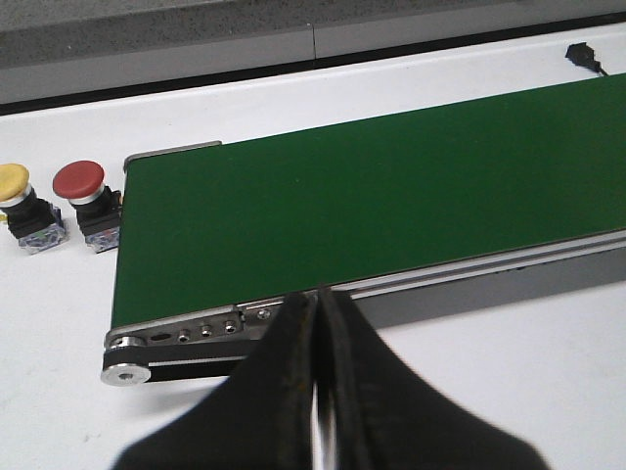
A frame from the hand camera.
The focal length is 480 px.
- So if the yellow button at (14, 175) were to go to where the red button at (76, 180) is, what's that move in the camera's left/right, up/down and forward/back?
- 5.2 centimeters right, then 0.4 centimeters down, then 0.7 centimeters back
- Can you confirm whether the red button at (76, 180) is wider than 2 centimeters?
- yes
